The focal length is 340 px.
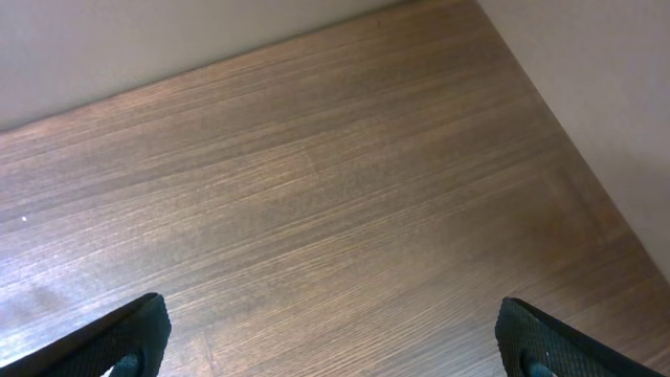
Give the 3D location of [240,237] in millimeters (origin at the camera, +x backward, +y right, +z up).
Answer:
(-360, -97, -53)

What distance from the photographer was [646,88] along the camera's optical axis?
336mm

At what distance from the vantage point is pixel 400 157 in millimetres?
404

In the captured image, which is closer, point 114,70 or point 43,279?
point 43,279

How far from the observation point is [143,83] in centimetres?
40.3

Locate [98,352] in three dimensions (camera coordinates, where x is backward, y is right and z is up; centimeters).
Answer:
(-6.8, -4.7, -3.3)

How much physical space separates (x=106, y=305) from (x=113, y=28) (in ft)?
0.882

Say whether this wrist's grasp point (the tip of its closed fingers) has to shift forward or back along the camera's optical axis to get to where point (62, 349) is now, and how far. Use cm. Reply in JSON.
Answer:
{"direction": "back", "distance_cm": 3.3}

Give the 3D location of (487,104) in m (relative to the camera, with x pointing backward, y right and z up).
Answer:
(-0.437, 0.201, 0.108)

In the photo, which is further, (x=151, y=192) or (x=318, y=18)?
(x=318, y=18)

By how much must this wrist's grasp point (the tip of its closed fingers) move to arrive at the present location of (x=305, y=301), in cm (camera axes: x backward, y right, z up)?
(-25.2, -2.7, -8.1)

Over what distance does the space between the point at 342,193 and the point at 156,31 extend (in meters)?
0.260

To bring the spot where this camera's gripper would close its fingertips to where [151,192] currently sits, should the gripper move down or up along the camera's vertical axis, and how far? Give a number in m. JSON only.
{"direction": "up", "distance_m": 0.030}

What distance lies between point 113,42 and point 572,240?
0.543 m

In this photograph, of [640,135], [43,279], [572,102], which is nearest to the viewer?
[43,279]

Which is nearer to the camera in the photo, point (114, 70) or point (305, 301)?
point (305, 301)

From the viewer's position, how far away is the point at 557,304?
0.367m

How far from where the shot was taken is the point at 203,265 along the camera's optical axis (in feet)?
1.143

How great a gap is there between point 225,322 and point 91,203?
0.191 m

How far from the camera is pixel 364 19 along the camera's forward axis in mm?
461

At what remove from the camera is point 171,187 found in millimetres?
369

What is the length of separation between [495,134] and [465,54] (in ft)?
0.397

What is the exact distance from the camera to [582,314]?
36.6 centimetres

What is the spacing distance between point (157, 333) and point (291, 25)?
0.417m

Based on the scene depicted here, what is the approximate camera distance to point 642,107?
0.346 m

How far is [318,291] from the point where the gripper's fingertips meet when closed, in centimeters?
26.6

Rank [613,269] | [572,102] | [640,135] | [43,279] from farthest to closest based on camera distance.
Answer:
[572,102] > [613,269] > [640,135] > [43,279]
